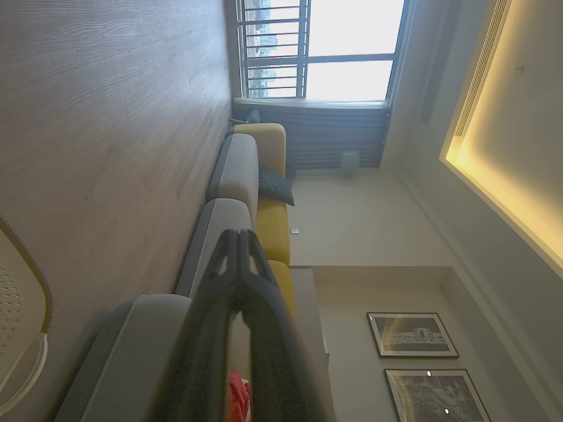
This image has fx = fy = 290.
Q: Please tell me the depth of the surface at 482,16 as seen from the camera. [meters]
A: 2.805 meters.
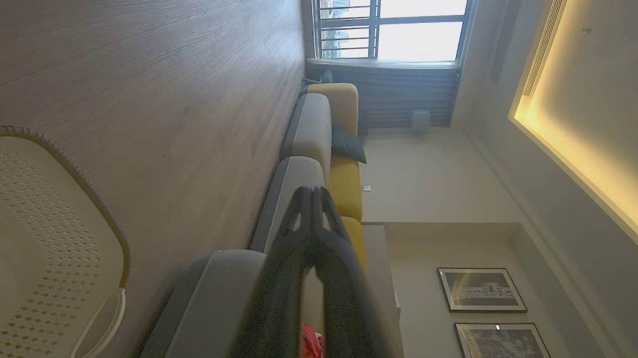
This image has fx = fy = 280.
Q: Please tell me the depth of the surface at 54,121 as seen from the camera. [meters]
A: 0.470 meters.
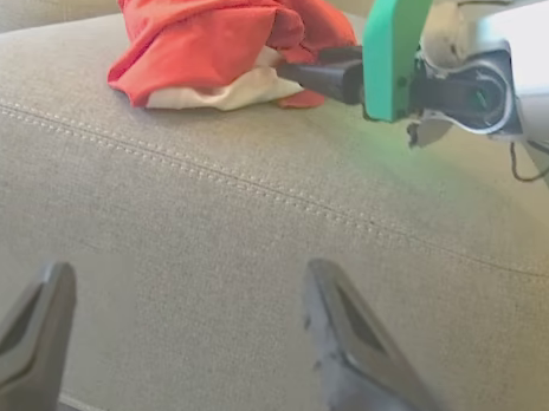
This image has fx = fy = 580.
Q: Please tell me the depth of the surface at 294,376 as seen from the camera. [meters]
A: 0.396 meters.
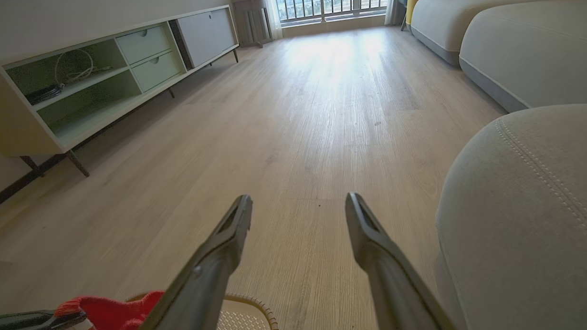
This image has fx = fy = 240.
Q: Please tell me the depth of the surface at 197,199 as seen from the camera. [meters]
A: 0.823 meters.
